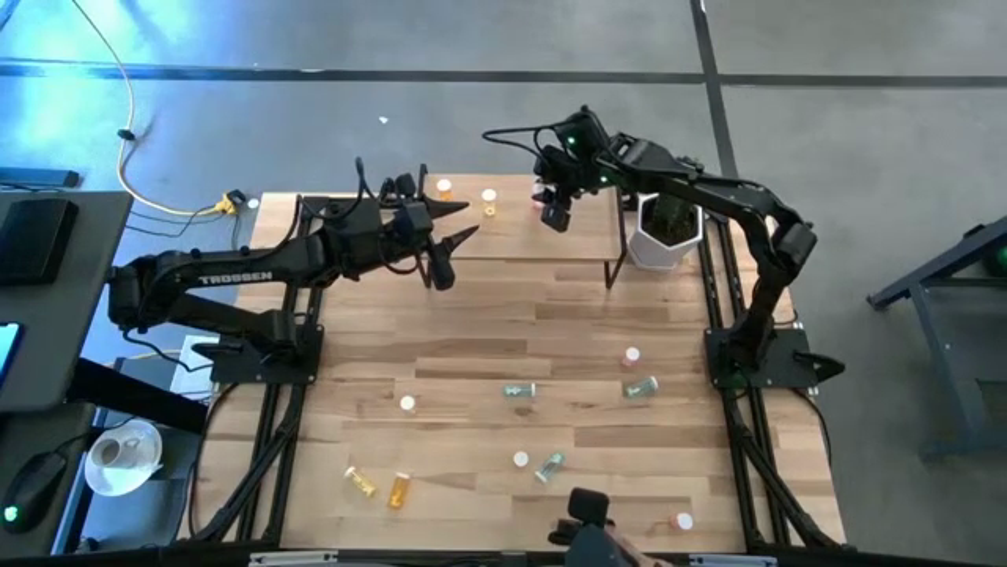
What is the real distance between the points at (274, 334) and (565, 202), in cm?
57.2
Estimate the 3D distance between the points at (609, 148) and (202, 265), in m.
0.618
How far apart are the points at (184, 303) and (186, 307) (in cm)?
0.8
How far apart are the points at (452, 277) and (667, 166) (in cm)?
36.6
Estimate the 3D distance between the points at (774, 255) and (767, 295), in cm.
12.7
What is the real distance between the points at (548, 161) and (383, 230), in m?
0.306
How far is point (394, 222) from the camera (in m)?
0.762
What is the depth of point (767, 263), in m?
0.711
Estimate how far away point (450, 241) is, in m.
0.789
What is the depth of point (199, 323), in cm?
78.0
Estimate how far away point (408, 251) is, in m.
0.775
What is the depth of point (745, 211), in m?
0.689
